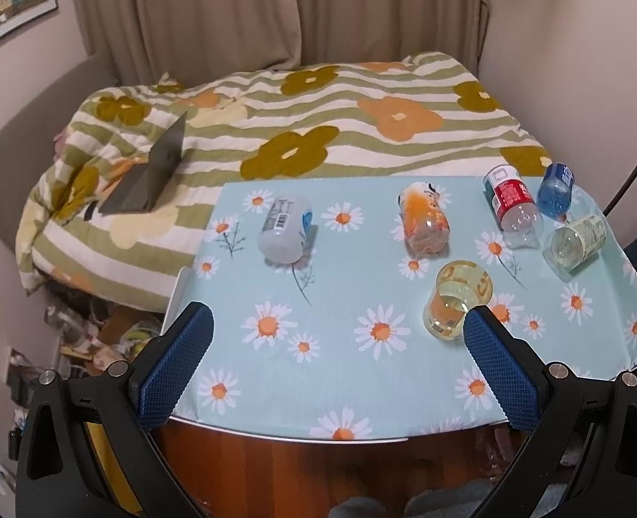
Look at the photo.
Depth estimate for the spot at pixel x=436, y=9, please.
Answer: About 108.6 cm
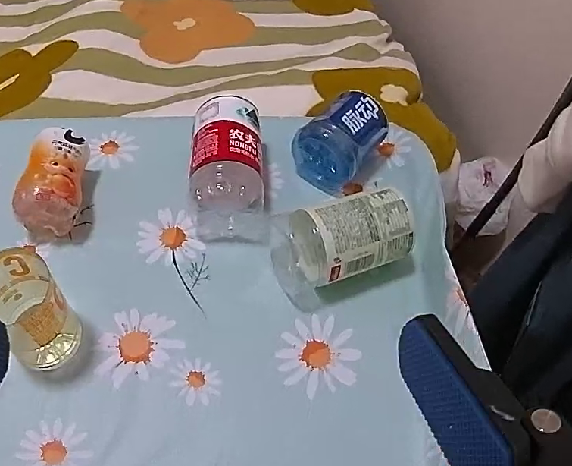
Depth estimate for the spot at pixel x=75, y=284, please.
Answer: About 35.2 cm
